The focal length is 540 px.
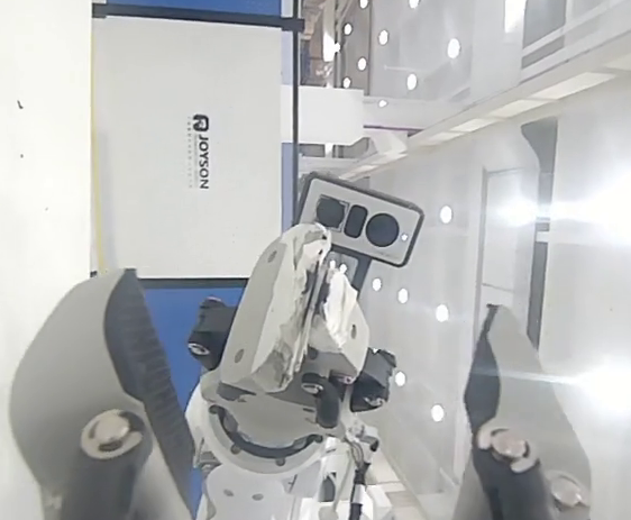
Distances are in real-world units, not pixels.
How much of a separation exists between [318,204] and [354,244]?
1.09 inches

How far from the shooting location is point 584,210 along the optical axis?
393.5 cm

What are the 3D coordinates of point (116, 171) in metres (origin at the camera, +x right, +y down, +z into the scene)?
(-1.094, -0.483, 3.047)

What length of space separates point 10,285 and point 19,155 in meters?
0.105

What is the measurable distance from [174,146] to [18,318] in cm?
275.0

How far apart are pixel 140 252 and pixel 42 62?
2697 mm

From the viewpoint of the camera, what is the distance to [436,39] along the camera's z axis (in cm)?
626.6

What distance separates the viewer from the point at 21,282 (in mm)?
450

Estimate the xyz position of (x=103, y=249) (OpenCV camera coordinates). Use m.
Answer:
(-1.187, -0.055, 3.069)

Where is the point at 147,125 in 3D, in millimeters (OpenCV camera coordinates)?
(-911, -727, 3037)

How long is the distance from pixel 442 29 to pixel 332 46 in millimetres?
1484

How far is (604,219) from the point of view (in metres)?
3.729

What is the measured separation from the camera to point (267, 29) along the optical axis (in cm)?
304.3

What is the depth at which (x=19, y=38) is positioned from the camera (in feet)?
1.458

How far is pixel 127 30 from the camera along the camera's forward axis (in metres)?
2.984

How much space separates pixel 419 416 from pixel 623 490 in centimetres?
300.3

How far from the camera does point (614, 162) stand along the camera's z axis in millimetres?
3696

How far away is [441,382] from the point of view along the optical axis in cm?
594.8
